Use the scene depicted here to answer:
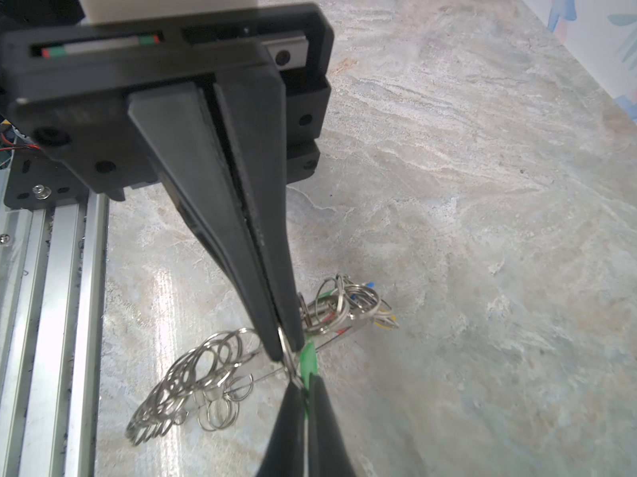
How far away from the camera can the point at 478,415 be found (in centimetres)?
23.2

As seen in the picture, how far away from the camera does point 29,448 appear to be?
0.604 ft

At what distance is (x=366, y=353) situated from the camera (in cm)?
23.9

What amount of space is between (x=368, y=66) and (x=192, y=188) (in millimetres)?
409

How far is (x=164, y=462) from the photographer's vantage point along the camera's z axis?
191 millimetres

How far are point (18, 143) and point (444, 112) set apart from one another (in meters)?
0.506

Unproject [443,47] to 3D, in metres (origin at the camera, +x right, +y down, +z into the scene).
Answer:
(0.198, -0.285, 0.438)

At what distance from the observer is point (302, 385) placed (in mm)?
87

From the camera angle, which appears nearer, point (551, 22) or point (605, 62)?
point (605, 62)

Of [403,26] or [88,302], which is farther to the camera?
[403,26]

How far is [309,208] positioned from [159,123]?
0.222 metres

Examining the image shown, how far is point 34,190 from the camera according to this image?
24.6 centimetres

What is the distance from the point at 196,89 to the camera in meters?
0.075

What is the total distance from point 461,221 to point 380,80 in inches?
8.69

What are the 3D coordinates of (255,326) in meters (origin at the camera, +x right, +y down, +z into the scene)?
(-0.019, 0.024, 0.078)

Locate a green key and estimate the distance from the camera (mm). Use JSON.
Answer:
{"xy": [308, 358], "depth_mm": 93}

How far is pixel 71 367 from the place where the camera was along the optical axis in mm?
212

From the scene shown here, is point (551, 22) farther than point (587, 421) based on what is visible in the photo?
Yes
